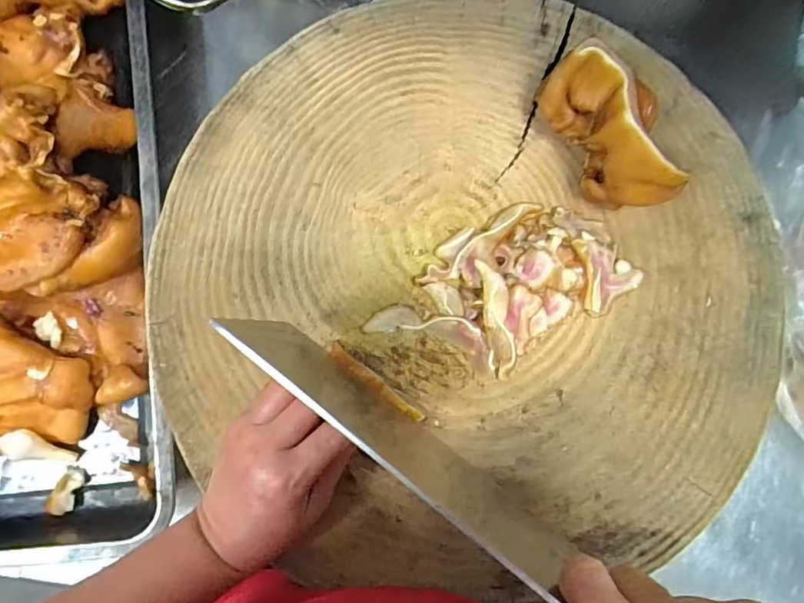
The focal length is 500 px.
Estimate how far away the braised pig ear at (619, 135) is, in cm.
34.4
